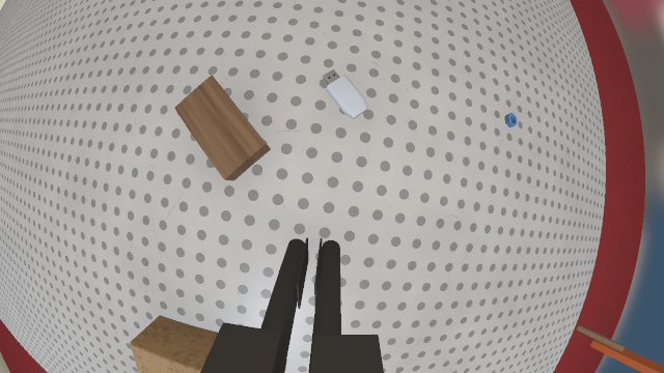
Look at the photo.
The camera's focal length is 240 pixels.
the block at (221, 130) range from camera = 111 mm.
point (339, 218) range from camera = 134 mm.
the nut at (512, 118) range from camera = 147 mm.
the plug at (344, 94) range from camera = 129 mm.
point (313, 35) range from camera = 133 mm.
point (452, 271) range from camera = 142 mm.
